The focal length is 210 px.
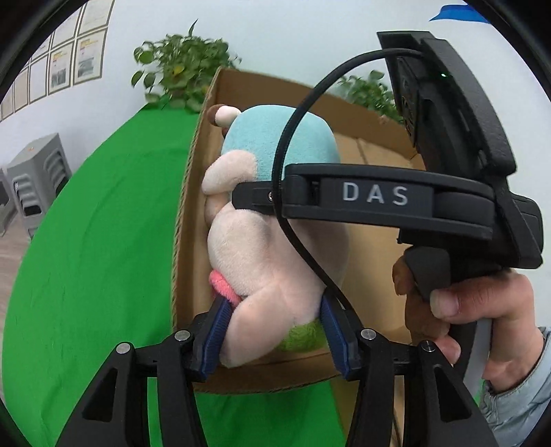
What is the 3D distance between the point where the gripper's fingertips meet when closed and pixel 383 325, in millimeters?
154

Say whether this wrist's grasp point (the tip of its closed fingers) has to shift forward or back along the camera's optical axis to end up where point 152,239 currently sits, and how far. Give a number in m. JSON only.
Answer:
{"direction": "forward", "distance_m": 0.106}

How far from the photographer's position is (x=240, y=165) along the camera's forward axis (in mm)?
104

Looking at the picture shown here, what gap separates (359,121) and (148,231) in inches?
12.84

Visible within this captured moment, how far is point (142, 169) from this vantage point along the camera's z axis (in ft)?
1.042

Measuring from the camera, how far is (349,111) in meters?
0.235

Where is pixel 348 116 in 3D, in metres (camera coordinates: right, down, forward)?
(0.101, -0.169, 0.244)

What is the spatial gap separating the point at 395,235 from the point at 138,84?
1.142 m

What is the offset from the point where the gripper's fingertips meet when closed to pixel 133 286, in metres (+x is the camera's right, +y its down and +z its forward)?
(-0.157, 0.017, 0.062)

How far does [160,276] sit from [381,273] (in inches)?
9.99

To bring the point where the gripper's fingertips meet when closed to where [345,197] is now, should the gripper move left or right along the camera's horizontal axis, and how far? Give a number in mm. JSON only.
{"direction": "right", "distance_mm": 22}

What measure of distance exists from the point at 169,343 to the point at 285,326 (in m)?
0.054

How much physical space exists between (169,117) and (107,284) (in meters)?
0.520

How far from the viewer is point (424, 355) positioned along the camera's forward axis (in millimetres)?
60

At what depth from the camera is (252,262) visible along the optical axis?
0.312 feet

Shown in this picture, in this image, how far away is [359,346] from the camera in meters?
0.073

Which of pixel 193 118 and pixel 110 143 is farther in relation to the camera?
pixel 193 118

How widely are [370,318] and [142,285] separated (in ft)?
0.819

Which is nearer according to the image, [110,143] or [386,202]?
[386,202]

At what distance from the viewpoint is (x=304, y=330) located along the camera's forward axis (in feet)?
0.328

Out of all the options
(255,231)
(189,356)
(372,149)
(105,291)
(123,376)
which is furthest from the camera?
(372,149)

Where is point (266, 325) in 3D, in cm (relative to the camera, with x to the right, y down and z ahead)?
(-0.4, 3.9, 8.9)

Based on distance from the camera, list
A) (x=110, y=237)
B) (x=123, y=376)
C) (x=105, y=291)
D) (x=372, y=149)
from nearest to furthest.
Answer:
(x=123, y=376)
(x=105, y=291)
(x=110, y=237)
(x=372, y=149)

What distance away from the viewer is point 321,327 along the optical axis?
0.106 metres

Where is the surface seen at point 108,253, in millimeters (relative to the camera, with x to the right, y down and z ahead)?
(-208, 19, 204)

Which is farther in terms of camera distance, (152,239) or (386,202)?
(152,239)

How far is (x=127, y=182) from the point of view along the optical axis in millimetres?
288
